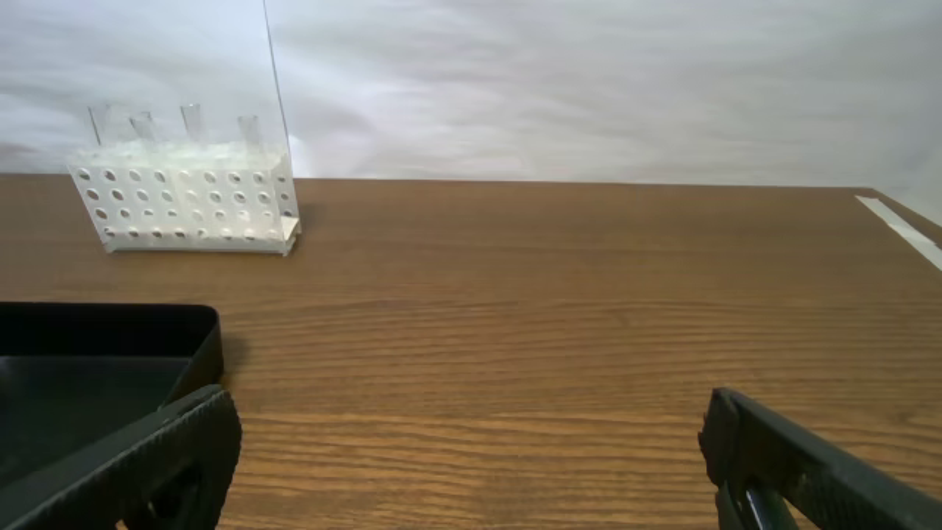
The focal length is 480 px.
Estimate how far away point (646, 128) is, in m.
0.596
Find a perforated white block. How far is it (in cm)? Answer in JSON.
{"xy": [184, 198], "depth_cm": 43.6}
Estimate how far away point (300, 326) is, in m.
0.379
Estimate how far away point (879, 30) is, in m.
0.537
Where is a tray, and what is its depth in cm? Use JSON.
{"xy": [103, 361], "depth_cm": 33.4}
